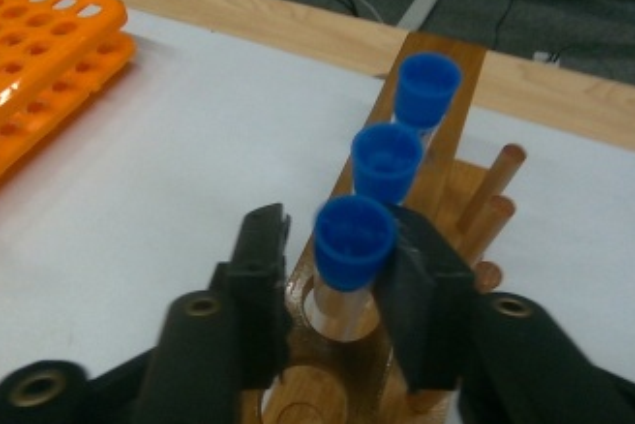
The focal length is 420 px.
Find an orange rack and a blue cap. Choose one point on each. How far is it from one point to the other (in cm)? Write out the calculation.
Orange rack: at (4, 53), depth ~ 25.0 cm
Blue cap: at (355, 227), depth ~ 8.5 cm
Gap across the image ~ 21.0 cm
Depth gap = 25.0 - 8.5 = 16.5 cm
Straight-line distance = sqrt(gap across the image**2 + depth gap**2) = sqrt(21.0**2 + 16.5**2) = 26.7 cm
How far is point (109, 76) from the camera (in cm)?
29.0
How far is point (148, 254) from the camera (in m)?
0.227
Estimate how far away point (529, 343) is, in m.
0.062
